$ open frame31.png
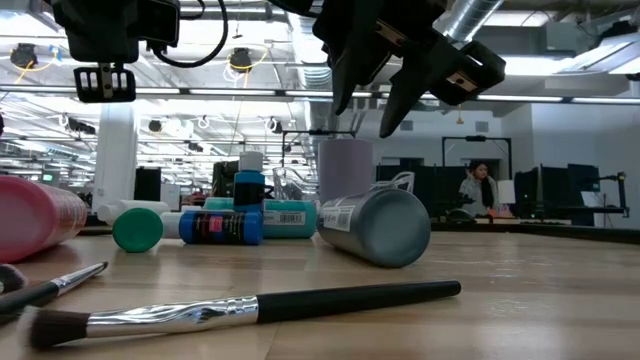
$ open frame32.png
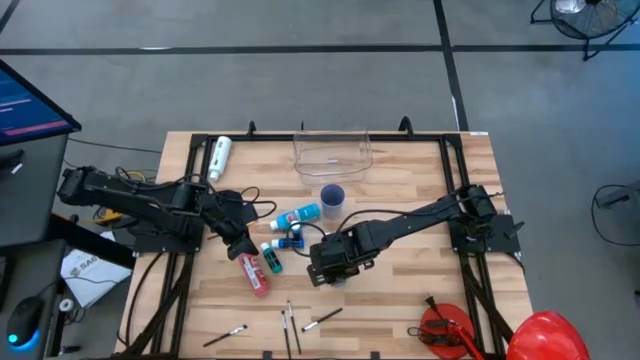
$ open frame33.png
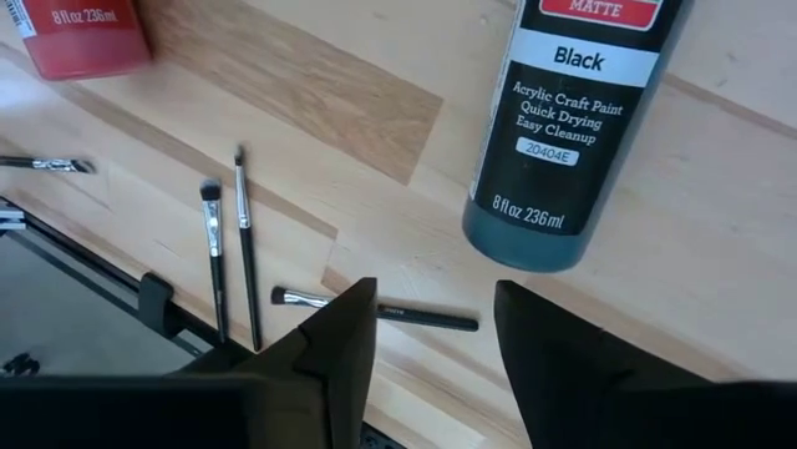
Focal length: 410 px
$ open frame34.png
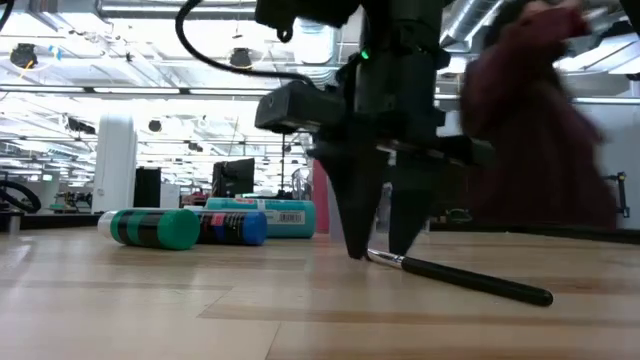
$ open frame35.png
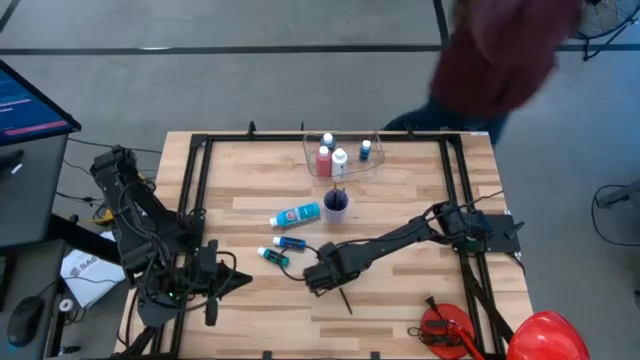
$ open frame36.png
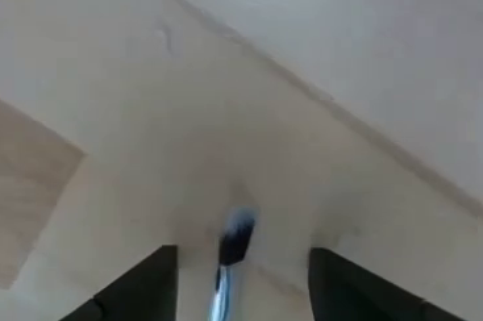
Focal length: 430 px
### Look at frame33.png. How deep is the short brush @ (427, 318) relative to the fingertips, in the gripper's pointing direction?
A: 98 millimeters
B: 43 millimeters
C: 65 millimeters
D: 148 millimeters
A: 98 millimeters

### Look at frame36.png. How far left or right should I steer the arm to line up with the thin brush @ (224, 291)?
left 5 millimeters

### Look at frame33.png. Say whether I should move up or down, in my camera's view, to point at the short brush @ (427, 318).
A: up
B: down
B: down

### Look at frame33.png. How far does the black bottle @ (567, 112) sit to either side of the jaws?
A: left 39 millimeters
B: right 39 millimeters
B: right 39 millimeters

